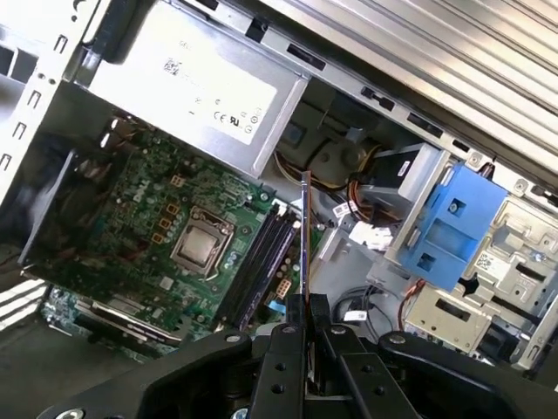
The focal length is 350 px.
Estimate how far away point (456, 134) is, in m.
0.23
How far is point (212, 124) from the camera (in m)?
0.23
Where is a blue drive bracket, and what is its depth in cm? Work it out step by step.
Pixel: (462, 207)
Edge pixels: (422, 277), (480, 176)
Size in pixels = sqrt((480 - 422)^2 + (277 - 176)^2) = 116 px
Real size ≈ 8.0 cm
Distance = focal length * real size / size in pixels = 350 * 8.0 / 116 = 24.1 cm
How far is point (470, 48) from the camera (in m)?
0.39
